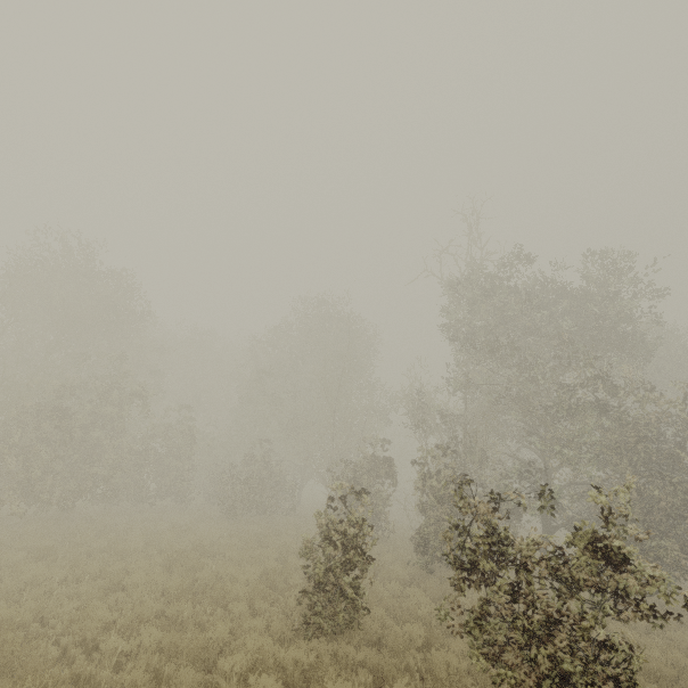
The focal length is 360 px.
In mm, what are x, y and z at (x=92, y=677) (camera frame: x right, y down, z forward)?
(-3899, 5184, 5657)

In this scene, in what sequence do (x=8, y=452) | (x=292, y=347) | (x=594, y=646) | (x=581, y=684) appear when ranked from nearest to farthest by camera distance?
(x=581, y=684) < (x=594, y=646) < (x=8, y=452) < (x=292, y=347)

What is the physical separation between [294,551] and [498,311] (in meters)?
12.9

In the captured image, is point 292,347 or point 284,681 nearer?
point 284,681

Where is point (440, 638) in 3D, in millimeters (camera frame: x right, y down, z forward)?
(2039, 6228, 7665)

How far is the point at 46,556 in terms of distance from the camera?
427 inches

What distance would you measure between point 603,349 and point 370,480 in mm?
11927

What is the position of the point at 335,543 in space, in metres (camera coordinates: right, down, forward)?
(-0.17, 4.10, 7.44)

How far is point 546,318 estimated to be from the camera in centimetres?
1573

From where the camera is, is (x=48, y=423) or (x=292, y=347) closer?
(x=48, y=423)

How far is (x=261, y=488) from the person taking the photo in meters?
21.5

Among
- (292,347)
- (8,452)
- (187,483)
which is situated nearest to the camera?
(8,452)

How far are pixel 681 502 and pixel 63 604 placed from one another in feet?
56.8

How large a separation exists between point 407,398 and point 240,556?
1045cm

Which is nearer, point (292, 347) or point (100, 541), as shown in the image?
point (100, 541)

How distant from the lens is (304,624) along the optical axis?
7350 mm

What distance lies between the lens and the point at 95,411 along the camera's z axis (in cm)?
1669

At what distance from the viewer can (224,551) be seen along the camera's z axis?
44.8 feet

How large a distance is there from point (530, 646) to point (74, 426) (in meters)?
18.1

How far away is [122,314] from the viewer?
21.4 metres

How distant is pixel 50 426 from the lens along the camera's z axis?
14.9 metres

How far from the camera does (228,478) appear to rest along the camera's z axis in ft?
67.3
